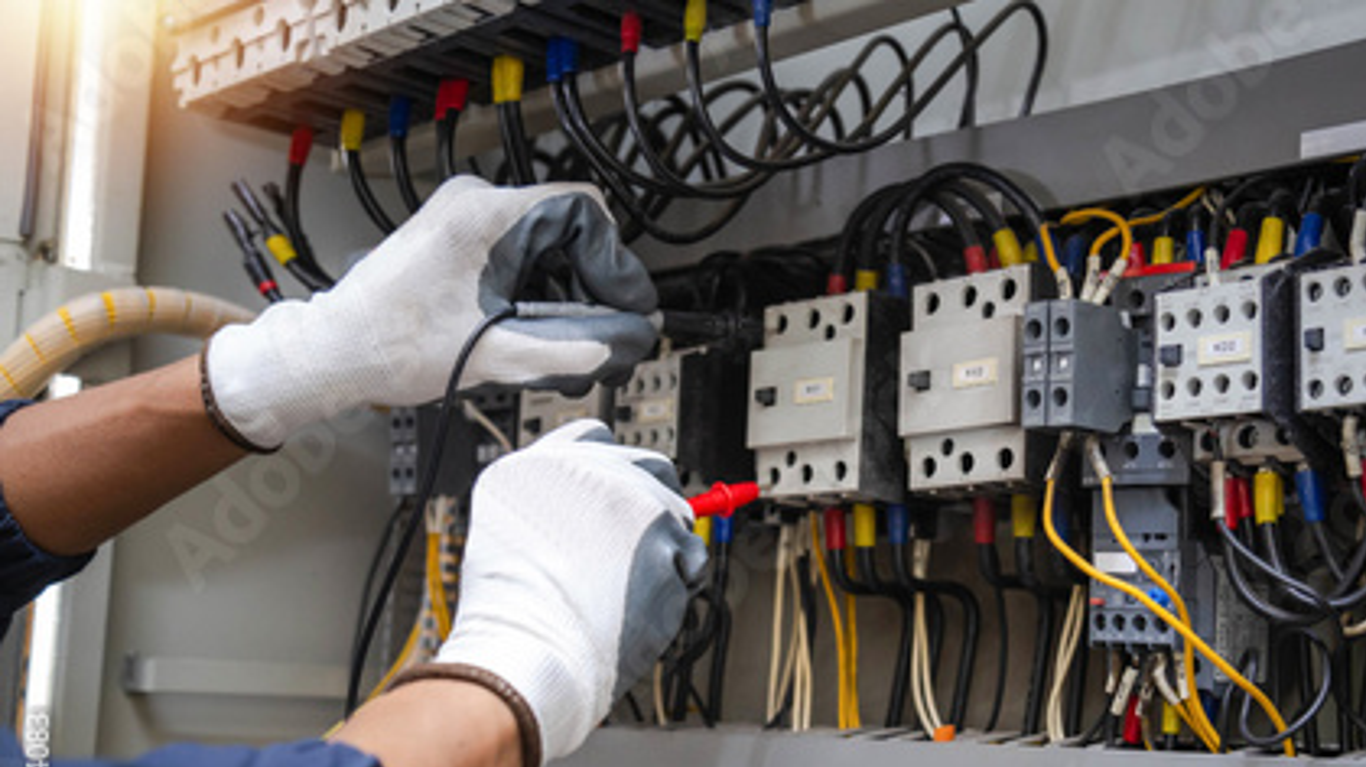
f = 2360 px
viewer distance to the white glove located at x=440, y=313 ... 1009 mm
